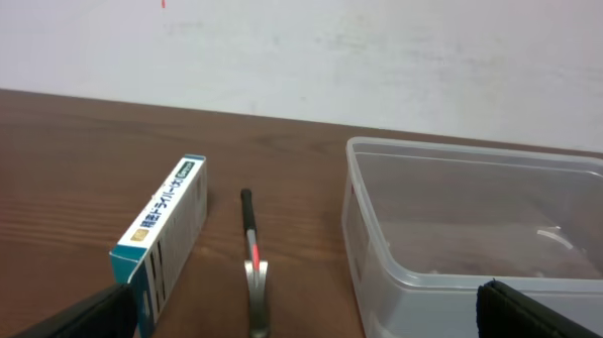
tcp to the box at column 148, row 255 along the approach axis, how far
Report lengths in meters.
about 0.099 m
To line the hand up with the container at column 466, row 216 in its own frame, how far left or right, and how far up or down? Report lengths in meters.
right: 0.186 m, then down: 0.144 m
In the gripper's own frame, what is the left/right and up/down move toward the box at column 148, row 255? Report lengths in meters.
left: 0.109 m, then down: 0.065 m
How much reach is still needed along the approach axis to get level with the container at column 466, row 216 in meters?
about 0.275 m
